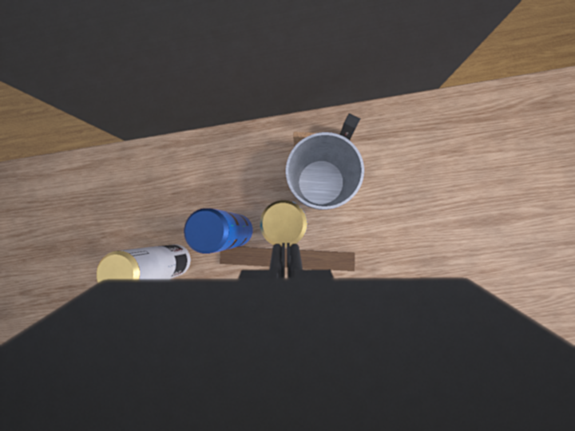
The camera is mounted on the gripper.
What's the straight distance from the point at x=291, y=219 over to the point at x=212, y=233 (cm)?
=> 9
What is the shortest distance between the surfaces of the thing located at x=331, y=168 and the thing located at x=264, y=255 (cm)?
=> 7
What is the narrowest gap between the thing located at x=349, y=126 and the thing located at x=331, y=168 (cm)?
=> 3
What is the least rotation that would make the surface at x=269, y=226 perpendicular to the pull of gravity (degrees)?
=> 0
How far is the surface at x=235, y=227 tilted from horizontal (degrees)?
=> 90
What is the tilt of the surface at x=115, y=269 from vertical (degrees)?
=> 90
